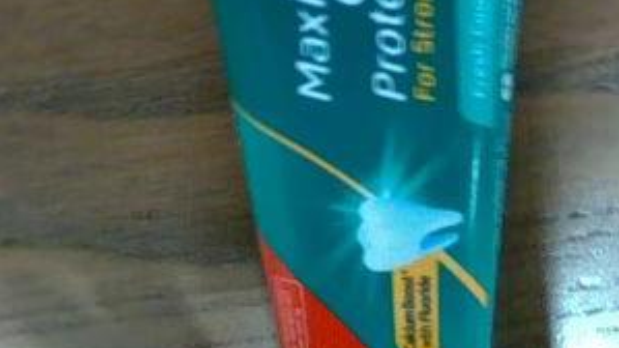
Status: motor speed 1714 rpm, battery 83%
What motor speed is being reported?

The motor speed is 1714 rpm.

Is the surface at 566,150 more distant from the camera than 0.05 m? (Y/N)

Y.

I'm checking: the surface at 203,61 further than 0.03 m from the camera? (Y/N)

Y.

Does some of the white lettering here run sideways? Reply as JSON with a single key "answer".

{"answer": "yes"}

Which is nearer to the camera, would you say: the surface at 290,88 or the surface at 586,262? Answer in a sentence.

The closer one is the surface at 290,88.

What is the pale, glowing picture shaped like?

A tooth with roots

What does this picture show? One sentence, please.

A teal and red toothpaste package lies on a brown wood-grain surface, with a glowing tooth pictured on it.

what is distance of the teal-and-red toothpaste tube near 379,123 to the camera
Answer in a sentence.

The teal-and-red toothpaste tube near 379,123 sits about 0.060 m away.

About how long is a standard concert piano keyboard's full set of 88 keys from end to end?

About 1.2 metres

